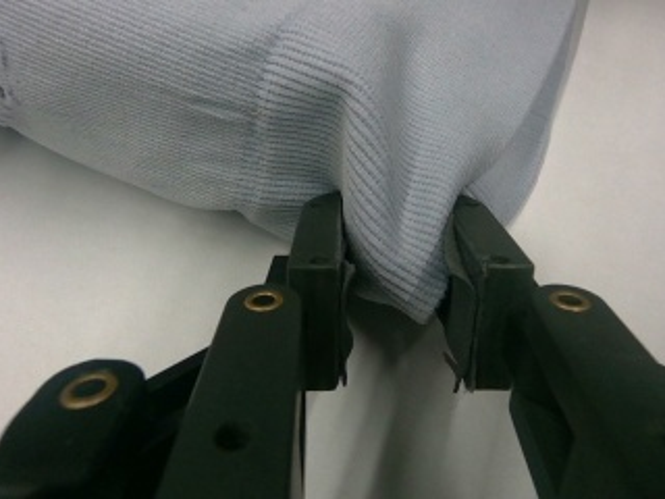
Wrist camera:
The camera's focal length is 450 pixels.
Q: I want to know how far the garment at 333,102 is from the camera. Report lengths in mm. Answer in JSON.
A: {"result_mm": 85}
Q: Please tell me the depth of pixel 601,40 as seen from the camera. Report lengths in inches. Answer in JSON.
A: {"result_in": 5.5}
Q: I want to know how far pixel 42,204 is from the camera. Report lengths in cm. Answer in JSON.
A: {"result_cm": 12.9}
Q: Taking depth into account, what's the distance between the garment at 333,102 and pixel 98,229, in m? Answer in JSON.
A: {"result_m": 0.077}
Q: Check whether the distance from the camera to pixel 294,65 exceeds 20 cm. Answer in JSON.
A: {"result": false}
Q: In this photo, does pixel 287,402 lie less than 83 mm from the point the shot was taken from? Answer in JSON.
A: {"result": true}
